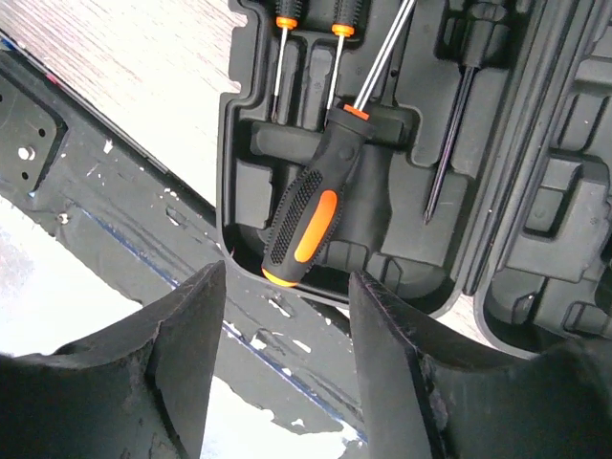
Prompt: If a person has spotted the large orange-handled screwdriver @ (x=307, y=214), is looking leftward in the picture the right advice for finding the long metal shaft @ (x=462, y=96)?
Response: No

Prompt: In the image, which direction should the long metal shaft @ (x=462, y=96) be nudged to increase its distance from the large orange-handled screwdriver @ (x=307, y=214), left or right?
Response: Right

